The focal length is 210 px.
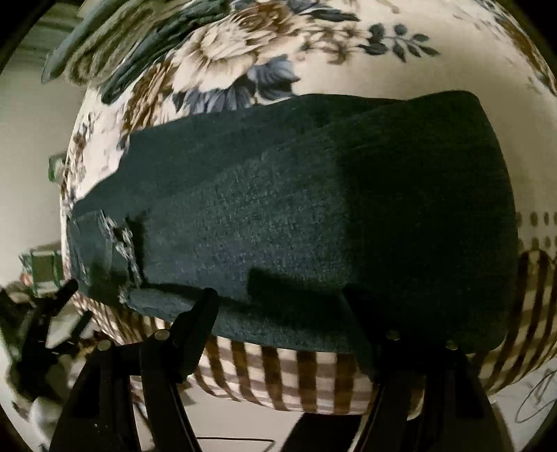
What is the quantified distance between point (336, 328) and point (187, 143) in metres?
0.176

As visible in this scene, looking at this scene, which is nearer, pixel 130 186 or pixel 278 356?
pixel 278 356

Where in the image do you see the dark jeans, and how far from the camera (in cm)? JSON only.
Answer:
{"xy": [313, 209], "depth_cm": 11.8}

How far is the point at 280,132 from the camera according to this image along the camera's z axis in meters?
0.124

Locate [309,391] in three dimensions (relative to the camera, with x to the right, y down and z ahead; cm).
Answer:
(2.4, 12.0, 12.9)

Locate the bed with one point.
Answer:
(348, 52)

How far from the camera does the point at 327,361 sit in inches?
4.82

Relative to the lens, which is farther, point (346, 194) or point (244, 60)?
point (244, 60)

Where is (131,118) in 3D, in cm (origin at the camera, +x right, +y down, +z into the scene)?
(-21.4, -17.1, 22.5)

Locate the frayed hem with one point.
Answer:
[122, 243]

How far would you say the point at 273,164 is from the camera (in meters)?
0.125

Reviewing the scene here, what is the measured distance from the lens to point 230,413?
75.5 cm

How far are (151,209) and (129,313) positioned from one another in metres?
0.158

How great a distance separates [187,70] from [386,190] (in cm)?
25.3

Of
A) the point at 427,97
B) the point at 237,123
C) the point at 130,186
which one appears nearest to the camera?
the point at 427,97

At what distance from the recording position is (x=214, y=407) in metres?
0.796

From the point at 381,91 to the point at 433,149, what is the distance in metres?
0.057

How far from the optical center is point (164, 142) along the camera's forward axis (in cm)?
16.7

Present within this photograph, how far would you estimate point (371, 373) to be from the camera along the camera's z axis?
0.063 metres

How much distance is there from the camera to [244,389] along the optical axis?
0.153 m
